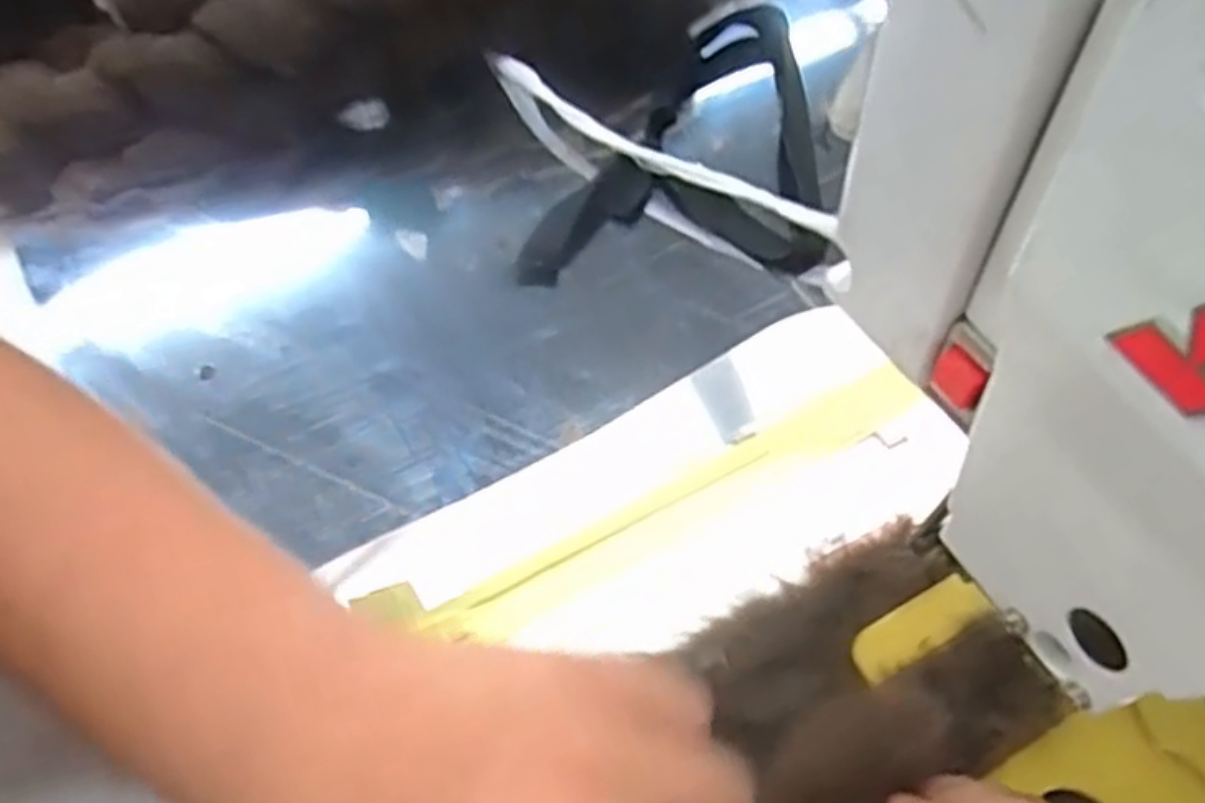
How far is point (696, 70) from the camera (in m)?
0.47
